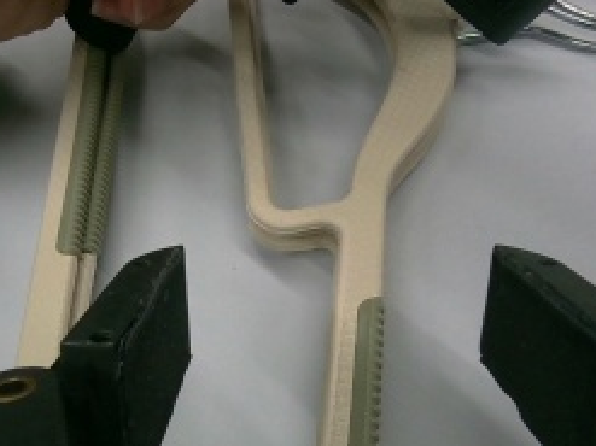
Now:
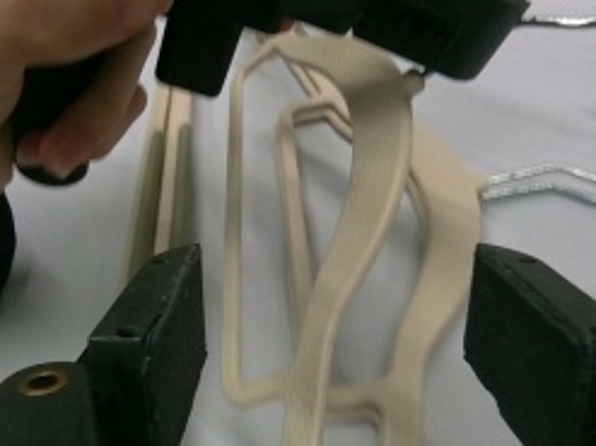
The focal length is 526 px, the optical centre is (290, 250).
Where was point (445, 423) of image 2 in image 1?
[406, 253]
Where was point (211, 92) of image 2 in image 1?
moved
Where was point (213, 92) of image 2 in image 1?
moved
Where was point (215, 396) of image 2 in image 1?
[147, 230]
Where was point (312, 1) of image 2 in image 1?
moved
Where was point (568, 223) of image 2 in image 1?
[547, 61]
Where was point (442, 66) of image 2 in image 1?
moved
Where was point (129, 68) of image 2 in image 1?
out of view
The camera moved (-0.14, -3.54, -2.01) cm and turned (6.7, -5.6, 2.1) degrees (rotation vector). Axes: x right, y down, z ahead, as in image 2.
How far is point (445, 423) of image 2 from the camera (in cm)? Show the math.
Same point in image 1: (406, 253)
Lens distortion: small
Without the rotation = (406, 253) rotated by (-6.7, 5.6, -2.1) degrees = (464, 310)
Parallax in y = 310 - 423 = -113 px
Pixels from centre = 310 - 250 = 60 px
Depth = (focal length * move down - pixels from centre * move ahead) / parallax = (526 * (-3.54) - 60 * (-2.01)) / (-113) = (-1862.04 - (-120.6)) / (-113) = -1741.44 / (-113) = 15.4 cm
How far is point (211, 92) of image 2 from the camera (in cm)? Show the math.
Same point in image 1: it moved, so can't triangulate
Depth ~ 13.5 cm
